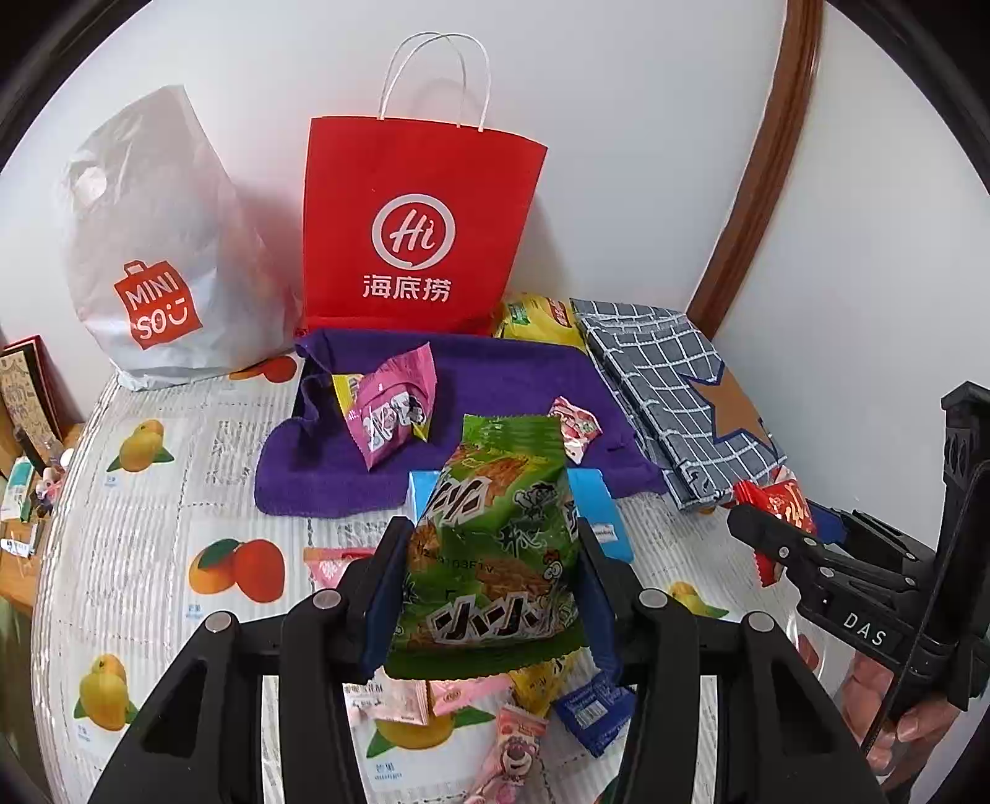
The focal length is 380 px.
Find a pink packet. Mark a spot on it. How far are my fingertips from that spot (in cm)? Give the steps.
Where the fingertips would meet: at (487, 528), depth ≈ 13.1 cm
Pink packet: at (390, 414), depth ≈ 31.0 cm
Ahead = object depth - fingertip depth = 31.0 - 13.1 = 17.9 cm
Right of the fingertips ≈ -8.1 cm
Down from the fingertips ≈ -4.8 cm
Distance = sqrt(ahead^2 + right^2 + down^2) = sqrt(17.9^2 + (-8.1)^2 + (-4.8)^2) = 20.2 cm
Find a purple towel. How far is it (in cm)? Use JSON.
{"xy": [496, 383], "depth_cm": 44.2}
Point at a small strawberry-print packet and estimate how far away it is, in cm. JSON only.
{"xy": [576, 426], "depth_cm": 38.8}
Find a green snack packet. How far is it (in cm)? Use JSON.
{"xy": [496, 544], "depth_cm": 9.1}
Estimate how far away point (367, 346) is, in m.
0.41
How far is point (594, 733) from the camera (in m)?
0.18
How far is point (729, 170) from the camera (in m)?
0.46
